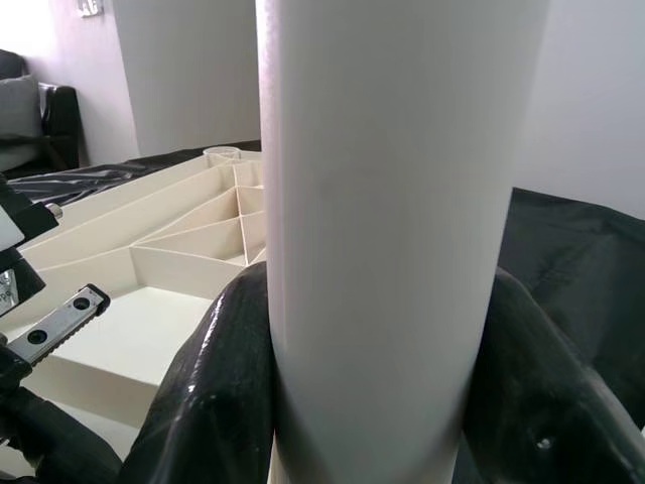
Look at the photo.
Give the depth of the point at (x=270, y=260) relative to the camera.
A: 1.2 inches B: 2.4 inches C: 0.6 inches
Answer: B
what depth is the point at (x=250, y=426) at
A: 3.7 inches B: 2.2 inches C: 6.1 inches D: 10.2 inches
Answer: B
The point at (x=79, y=233) vs the point at (x=604, y=336): how much deeper into the scene is the first?
A: 1.5 inches B: 2.3 inches C: 3.5 inches
Answer: B
How do the point at (x=91, y=238) and the point at (x=132, y=202) compare, which is closer to the camera?
A: the point at (x=132, y=202) B: the point at (x=91, y=238)
Answer: B
Where along the depth axis is the point at (x=82, y=215), counting from the camera?
A: 13.7 inches B: 22.7 inches C: 8.3 inches
Answer: A
For the log: distance between the point at (x=82, y=215) and the point at (x=132, y=202)?
A: 1.8 inches B: 1.2 inches
Answer: A
